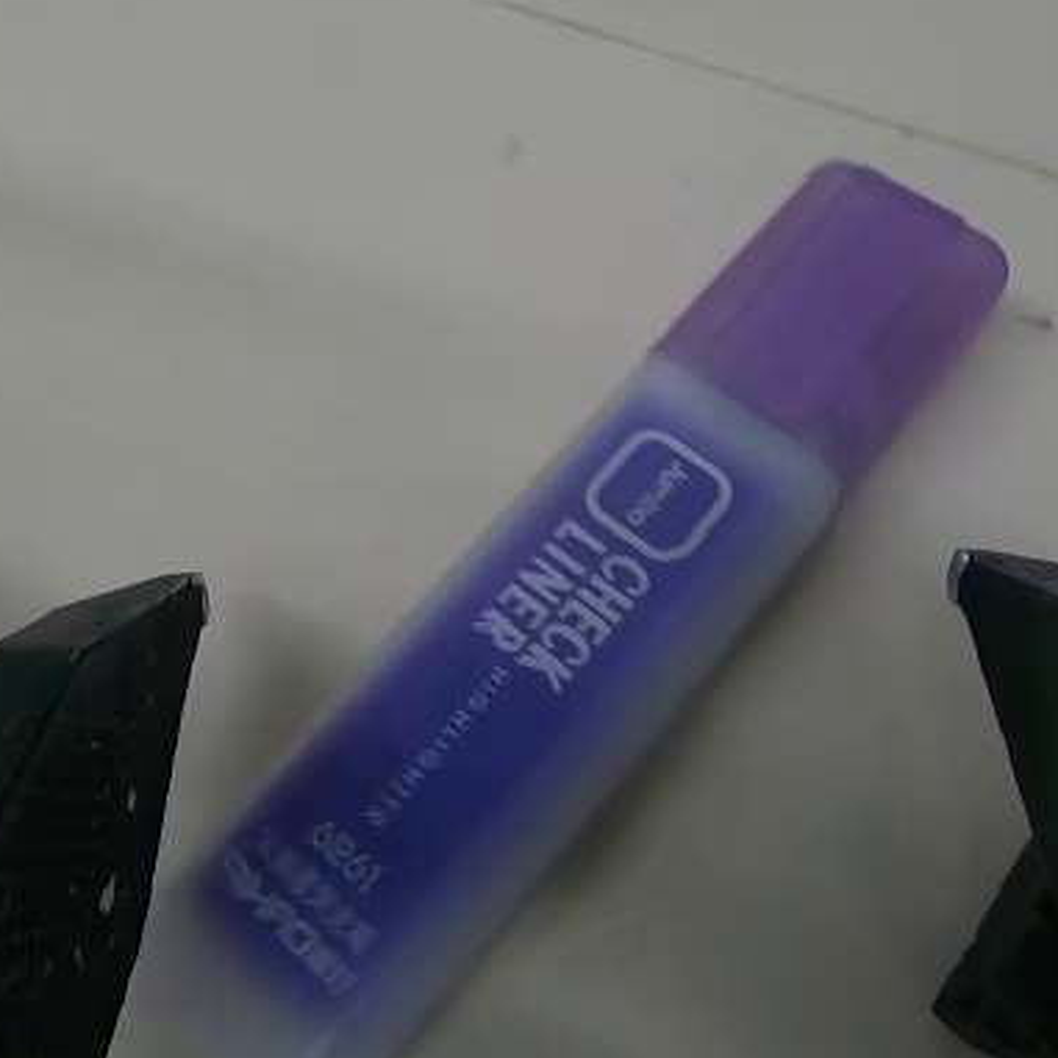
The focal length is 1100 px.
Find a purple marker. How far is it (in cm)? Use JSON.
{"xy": [562, 698], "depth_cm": 9.9}
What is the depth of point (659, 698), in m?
0.101
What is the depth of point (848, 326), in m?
0.114
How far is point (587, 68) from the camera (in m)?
0.158
